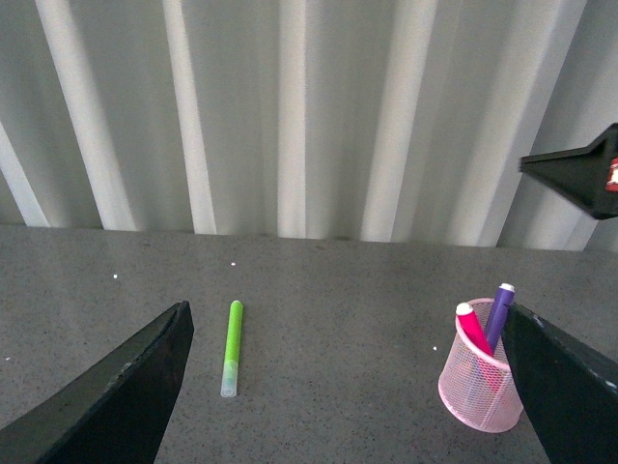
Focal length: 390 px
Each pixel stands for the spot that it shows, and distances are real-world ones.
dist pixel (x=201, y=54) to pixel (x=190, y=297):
13 in
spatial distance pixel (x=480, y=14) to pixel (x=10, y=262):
30 in
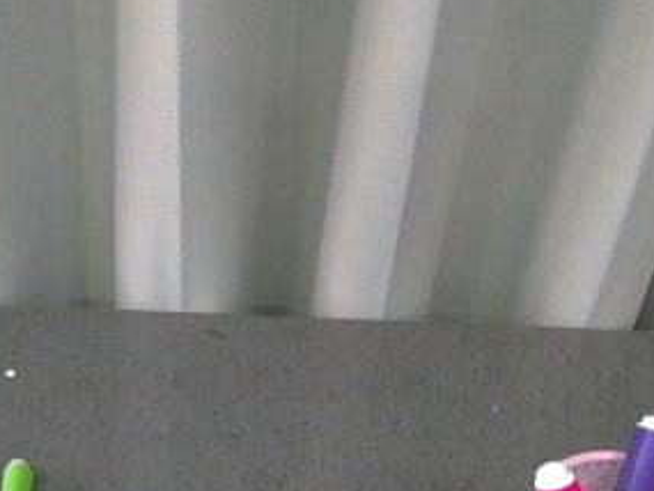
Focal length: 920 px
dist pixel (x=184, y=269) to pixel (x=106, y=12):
7 in
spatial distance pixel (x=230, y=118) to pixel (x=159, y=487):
10 in
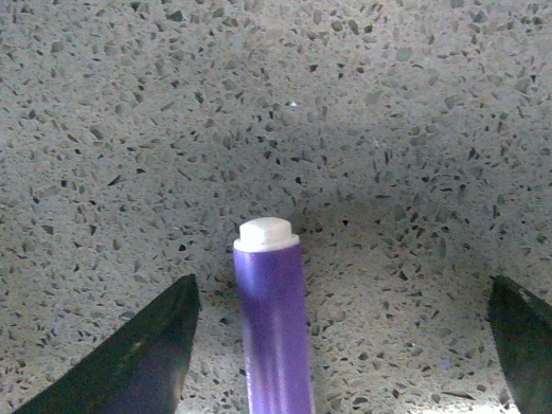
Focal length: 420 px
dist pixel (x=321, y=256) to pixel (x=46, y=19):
4 in
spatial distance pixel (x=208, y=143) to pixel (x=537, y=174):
3 in
